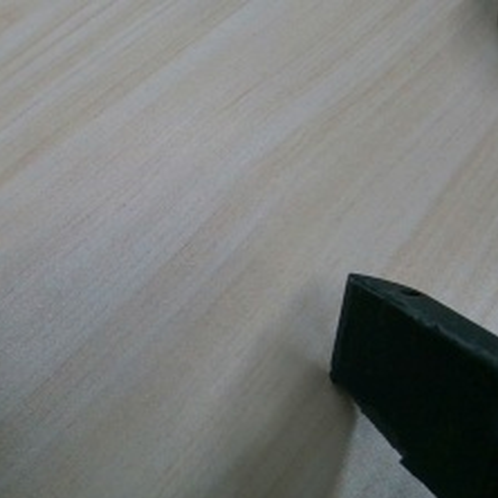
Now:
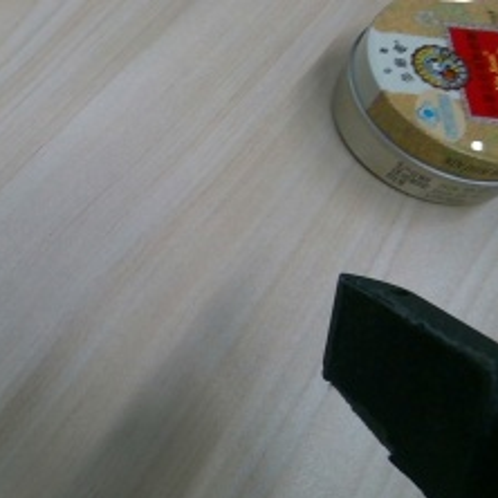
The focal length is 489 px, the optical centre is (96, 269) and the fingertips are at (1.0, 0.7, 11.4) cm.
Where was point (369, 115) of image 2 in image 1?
out of view
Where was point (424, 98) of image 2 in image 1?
out of view
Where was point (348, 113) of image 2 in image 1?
out of view
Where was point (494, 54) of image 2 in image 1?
out of view
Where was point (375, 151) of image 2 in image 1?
out of view
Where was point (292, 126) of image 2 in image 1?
[457, 40]
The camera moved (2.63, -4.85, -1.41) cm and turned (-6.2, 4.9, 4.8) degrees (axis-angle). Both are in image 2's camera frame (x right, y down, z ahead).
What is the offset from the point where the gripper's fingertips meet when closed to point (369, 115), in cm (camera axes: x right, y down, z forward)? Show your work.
Same point in image 1: out of view, so can't triangulate
Estimated depth ~ 14.9 cm
Right of the camera = (x - centre x) * depth / focal length = (369 - 96) * 14.9 / 489 = 8.3 cm
Down from the camera = (y - centre y) * depth / focal length = (115 - 269) * 14.9 / 489 = -4.7 cm
From the fingertips = (right, down, depth) - fingertips = (8.3, -4.7, 14.9) - (1.0, 0.7, 11.4) = (7.3, -5.4, 3.5) cm
Between the fingers? no
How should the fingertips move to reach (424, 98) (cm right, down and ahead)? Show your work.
Same point in image 1: out of view, so can't triangulate
Estimated depth ~ 14.3 cm
Right of the camera = (x - centre x) * depth / focal length = (424 - 96) * 14.3 / 489 = 9.6 cm
Down from the camera = (y - centre y) * depth / focal length = (98 - 269) * 14.3 / 489 = -5.0 cm
From the fingertips = (right, down, depth) - fingertips = (9.6, -5.0, 14.3) - (1.0, 0.7, 11.4) = (8.6, -5.7, 2.9) cm
Between the fingers? no
